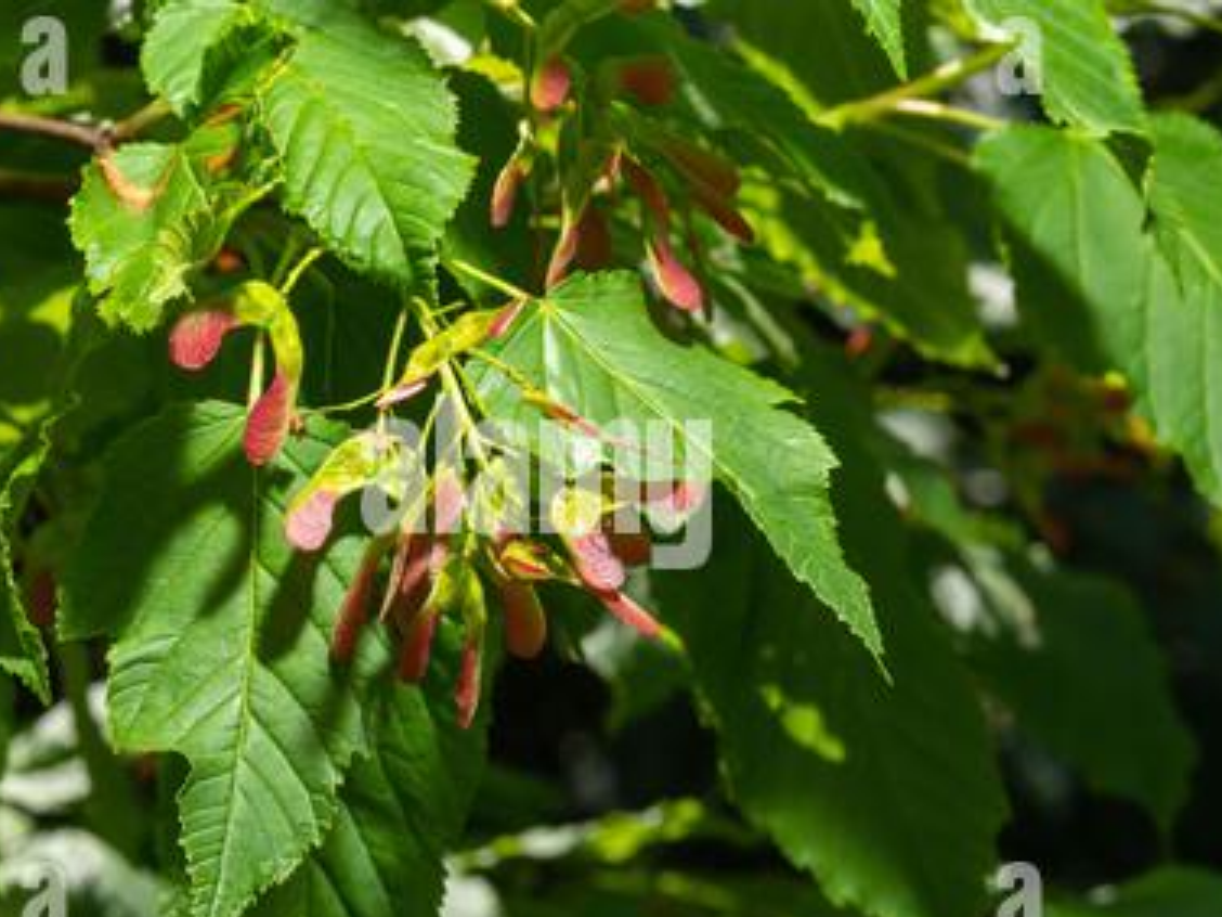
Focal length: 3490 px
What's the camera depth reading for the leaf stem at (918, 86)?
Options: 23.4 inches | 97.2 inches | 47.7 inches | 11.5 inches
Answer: 23.4 inches
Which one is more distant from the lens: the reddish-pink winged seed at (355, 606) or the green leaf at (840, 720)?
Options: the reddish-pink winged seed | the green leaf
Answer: the green leaf
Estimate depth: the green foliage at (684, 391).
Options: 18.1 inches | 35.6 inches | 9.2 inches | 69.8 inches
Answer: 18.1 inches
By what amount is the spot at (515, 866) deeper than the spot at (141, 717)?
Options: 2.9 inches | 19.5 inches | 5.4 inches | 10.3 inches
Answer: 10.3 inches
